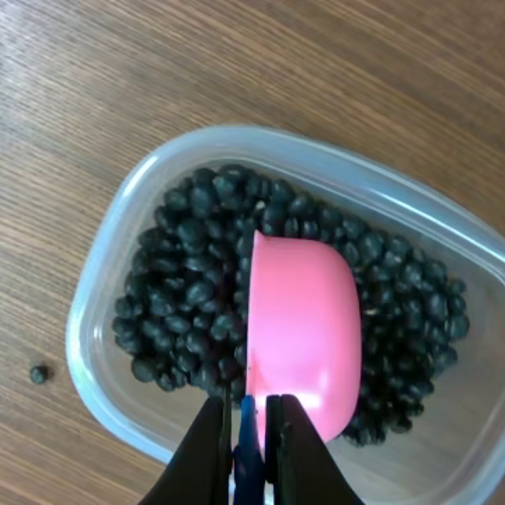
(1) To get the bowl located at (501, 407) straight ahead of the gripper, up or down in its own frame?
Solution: down
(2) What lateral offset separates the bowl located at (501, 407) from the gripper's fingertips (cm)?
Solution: right by 8.8cm
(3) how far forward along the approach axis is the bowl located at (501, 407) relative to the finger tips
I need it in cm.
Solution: approximately 5.3cm
